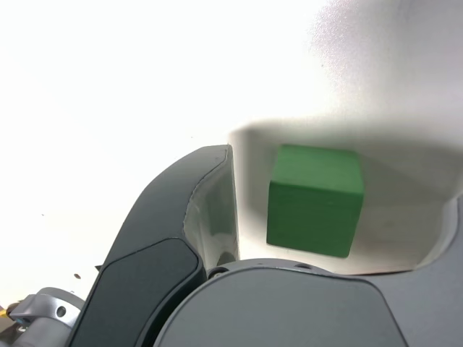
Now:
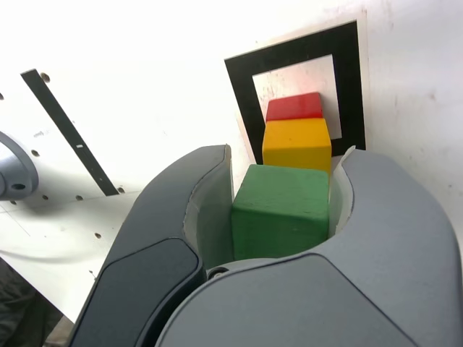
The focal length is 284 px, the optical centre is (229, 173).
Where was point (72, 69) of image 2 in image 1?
hidden
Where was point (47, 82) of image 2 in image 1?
hidden
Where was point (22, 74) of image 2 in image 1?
[96, 266]
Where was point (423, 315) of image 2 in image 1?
on the gripper
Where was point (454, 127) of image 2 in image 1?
out of view
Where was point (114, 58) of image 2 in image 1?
hidden
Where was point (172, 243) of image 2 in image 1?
on the gripper
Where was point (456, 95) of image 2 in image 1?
out of view
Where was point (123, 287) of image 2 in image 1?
on the gripper
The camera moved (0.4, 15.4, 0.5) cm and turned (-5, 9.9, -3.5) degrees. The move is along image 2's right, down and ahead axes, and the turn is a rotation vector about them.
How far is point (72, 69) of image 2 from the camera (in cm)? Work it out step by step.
Same point in image 1: hidden, so can't triangulate
Depth ≈ 24.9 cm
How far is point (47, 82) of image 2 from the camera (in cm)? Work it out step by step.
Same point in image 1: hidden, so can't triangulate
Depth ≈ 26.2 cm
